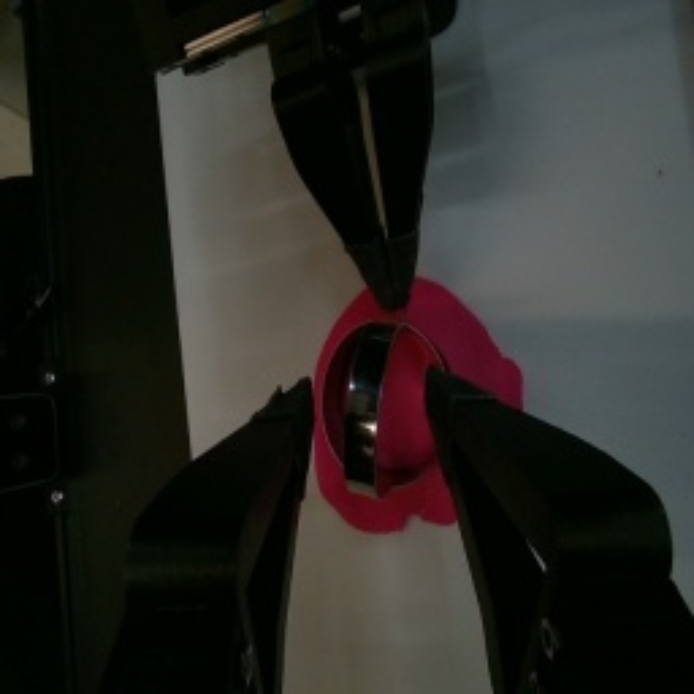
Q: Pick the nearer of the surface at (329,614) and the surface at (101,77).
A: The surface at (329,614).
Q: What's nearer the camera in this picture, the surface at (242,494) or the surface at (492,220)?
A: The surface at (242,494).
Q: Please determine how far apart the surface at (71,307) and the surface at (668,267) are. (Unit: millimetres)
A: 341 mm.
Q: Is the surface at (71,307) nearer to the camera than the surface at (654,299), or the other way round?
A: The surface at (654,299).
Q: For this image, determine the depth of the surface at (668,267). (Unit: millimetres)
A: 186 mm.
